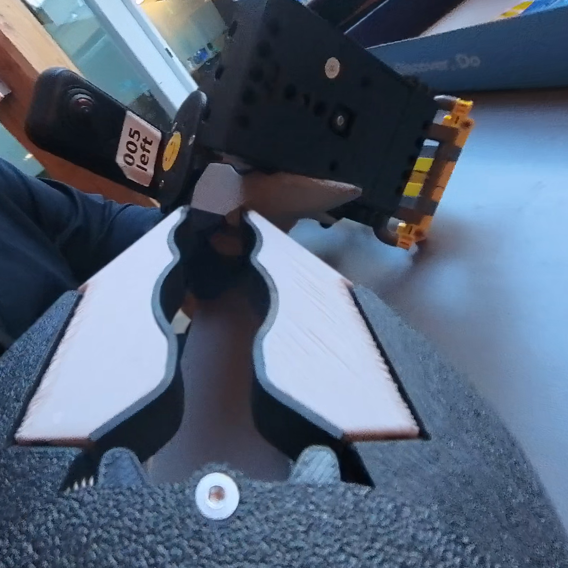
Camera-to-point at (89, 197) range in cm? 41.3 centimetres.
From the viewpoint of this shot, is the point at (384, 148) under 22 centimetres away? Yes.
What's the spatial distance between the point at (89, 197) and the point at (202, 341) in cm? 25.0 centimetres.
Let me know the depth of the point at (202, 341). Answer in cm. 29.6 centimetres.
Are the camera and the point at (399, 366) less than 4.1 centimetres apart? No.
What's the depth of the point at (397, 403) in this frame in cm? 7.5 centimetres.
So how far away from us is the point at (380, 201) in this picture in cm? 18.5 centimetres.
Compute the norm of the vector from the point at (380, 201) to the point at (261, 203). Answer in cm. 6.2 centimetres.
